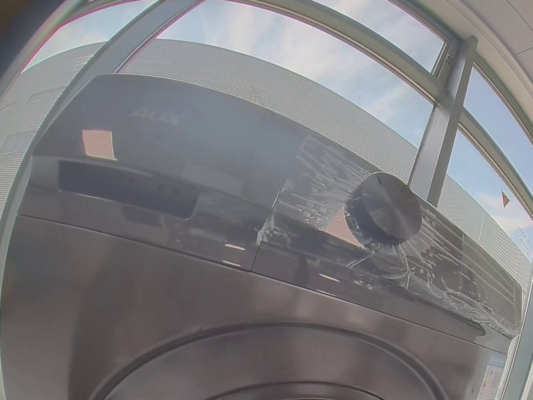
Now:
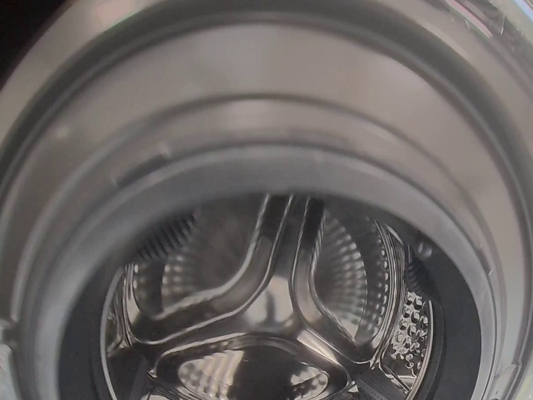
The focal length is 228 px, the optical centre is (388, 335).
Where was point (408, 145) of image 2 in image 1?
[344, 388]
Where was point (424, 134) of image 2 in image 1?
[353, 378]
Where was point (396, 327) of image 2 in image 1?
out of view
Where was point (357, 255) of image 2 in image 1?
hidden
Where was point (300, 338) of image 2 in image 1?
out of view
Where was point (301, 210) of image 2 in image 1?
hidden
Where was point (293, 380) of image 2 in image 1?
out of view
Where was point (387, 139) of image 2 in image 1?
[332, 389]
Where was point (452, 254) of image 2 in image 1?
out of view
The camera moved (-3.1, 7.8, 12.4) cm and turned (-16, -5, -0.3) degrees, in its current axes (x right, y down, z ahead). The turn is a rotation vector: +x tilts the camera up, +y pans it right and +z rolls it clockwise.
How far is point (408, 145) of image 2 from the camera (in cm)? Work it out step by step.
Match in image 1: (344, 388)
Lens distortion: too large to triangulate
Depth by eye ~ 8.7 cm
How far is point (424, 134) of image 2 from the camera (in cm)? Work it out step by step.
Match in image 1: (353, 378)
Lens distortion: too large to triangulate
Depth by eye ~ 8.7 cm
